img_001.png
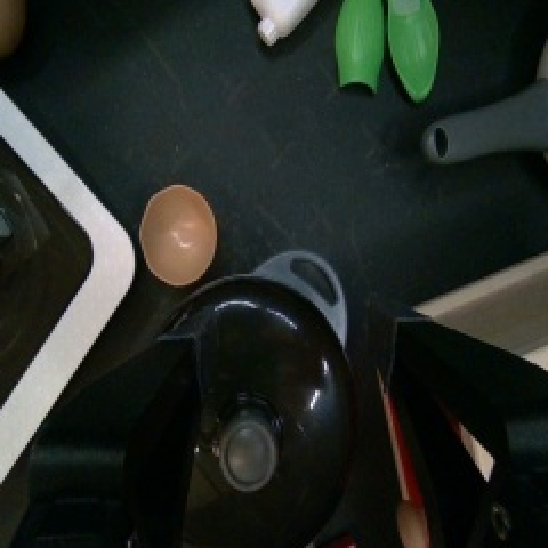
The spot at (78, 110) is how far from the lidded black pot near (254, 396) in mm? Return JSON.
{"result_mm": 176}
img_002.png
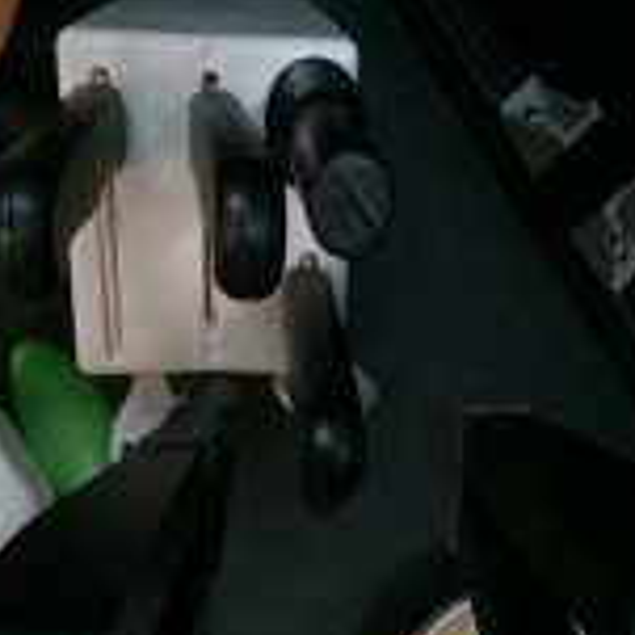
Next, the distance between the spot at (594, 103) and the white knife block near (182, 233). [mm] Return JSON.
{"result_mm": 175}
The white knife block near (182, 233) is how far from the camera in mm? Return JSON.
{"result_mm": 161}
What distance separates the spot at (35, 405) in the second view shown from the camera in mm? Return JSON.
{"result_mm": 256}
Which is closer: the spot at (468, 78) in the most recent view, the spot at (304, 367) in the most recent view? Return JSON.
{"result": "spot at (304, 367) in the most recent view"}
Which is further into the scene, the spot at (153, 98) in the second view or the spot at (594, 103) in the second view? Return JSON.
{"result": "spot at (594, 103) in the second view"}
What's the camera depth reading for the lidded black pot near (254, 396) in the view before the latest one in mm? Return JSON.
{"result_mm": 172}
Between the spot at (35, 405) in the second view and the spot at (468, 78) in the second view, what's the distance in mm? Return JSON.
{"result_mm": 207}
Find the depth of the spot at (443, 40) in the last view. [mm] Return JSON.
{"result_mm": 291}
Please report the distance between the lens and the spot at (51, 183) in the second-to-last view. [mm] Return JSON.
{"result_mm": 198}
